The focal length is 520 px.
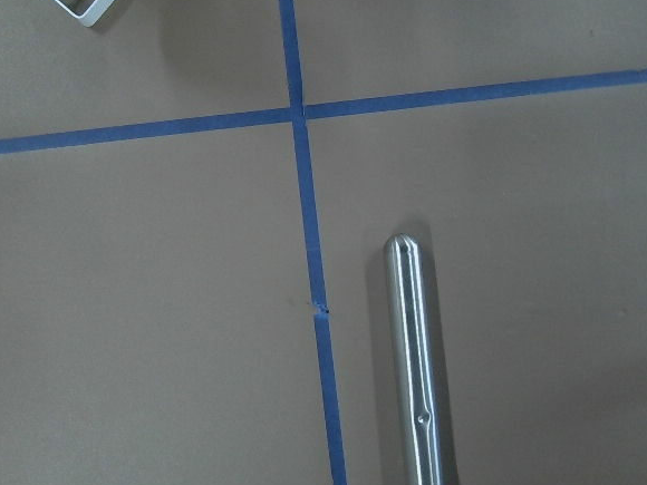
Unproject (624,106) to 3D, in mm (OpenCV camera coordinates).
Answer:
(207, -94, 359)

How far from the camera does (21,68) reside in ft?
1.16

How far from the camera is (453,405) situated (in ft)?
1.18

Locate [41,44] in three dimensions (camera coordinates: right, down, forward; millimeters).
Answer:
(-193, -136, 352)

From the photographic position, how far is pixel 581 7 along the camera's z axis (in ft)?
1.17

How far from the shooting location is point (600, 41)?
358mm

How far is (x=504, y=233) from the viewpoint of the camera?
1.178ft

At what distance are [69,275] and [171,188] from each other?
0.09 m

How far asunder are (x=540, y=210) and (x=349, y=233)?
0.13 meters

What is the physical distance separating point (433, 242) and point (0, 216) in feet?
0.98

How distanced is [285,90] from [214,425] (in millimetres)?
235

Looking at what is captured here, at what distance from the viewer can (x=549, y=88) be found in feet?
1.18

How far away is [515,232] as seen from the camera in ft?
1.18

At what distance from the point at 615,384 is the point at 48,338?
1.290 feet

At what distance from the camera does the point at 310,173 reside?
1.169ft

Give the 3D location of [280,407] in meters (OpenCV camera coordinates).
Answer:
(-0.030, 0.114, 0.358)

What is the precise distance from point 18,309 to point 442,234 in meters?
0.30

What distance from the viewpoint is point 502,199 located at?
1.177 feet
